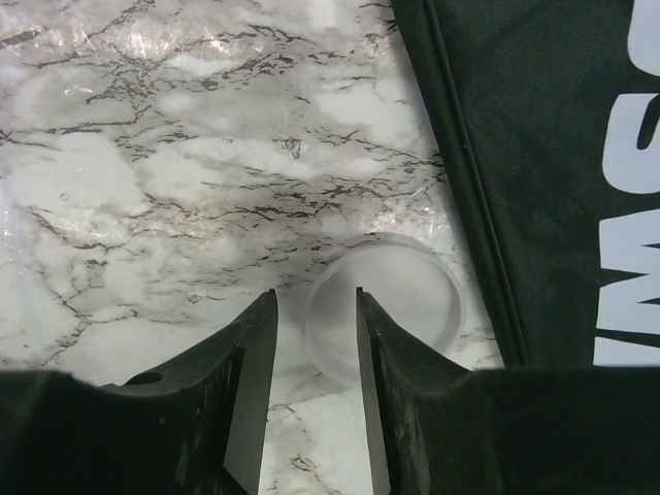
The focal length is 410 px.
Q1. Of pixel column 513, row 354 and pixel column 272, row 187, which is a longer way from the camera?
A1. Pixel column 513, row 354

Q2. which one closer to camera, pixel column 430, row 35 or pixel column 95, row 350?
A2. Pixel column 430, row 35

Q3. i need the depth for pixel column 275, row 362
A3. 17.2 cm

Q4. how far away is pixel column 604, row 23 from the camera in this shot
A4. 12.4 cm

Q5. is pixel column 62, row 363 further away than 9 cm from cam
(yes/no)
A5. Yes

